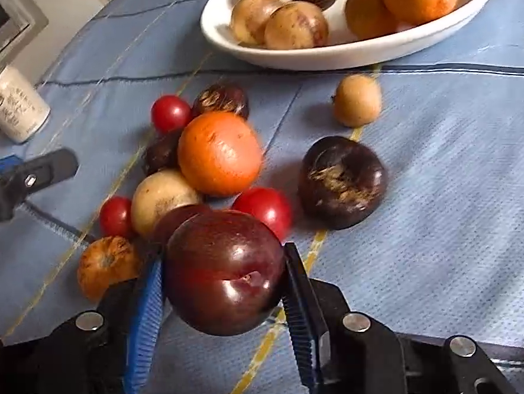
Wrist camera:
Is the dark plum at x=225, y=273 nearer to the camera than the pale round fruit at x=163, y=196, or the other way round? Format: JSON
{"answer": "dark plum"}
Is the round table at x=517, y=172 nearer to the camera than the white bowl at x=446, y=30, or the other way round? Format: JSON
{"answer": "round table"}
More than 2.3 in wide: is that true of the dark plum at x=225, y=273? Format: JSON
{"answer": false}
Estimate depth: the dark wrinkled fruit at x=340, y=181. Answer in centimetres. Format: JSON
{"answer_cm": 16}
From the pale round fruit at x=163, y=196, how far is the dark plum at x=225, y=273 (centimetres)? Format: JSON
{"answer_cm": 10}
